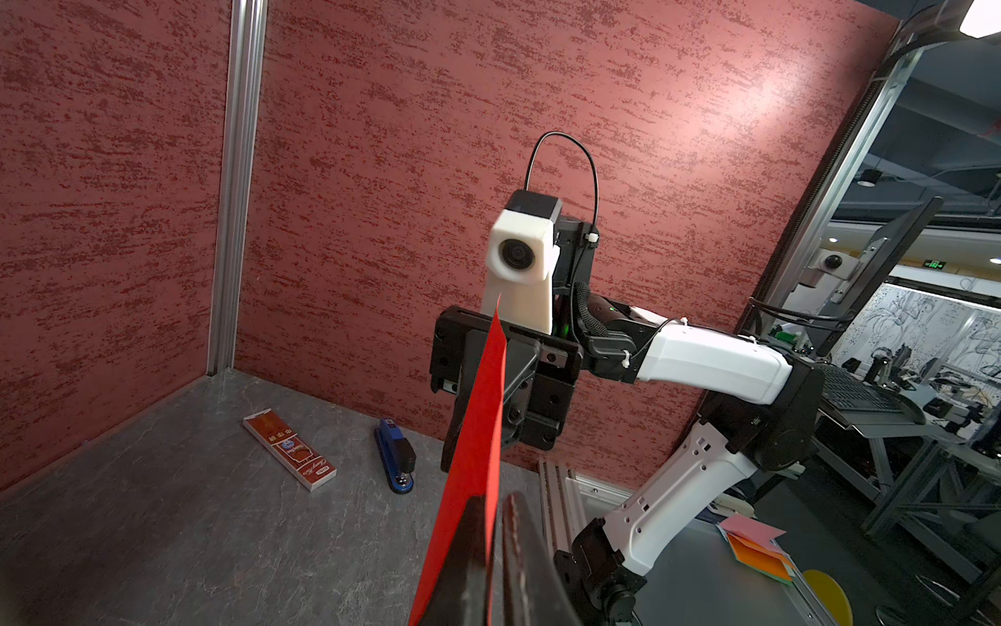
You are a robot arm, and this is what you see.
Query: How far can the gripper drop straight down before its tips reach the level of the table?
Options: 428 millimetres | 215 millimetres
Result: 428 millimetres
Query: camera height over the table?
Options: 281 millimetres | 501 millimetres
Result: 501 millimetres
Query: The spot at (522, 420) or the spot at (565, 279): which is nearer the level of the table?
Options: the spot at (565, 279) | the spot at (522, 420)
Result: the spot at (522, 420)
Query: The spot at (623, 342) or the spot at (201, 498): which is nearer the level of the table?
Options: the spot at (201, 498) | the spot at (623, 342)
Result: the spot at (201, 498)
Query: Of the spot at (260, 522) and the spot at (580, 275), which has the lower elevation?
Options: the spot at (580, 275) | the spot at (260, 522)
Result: the spot at (260, 522)
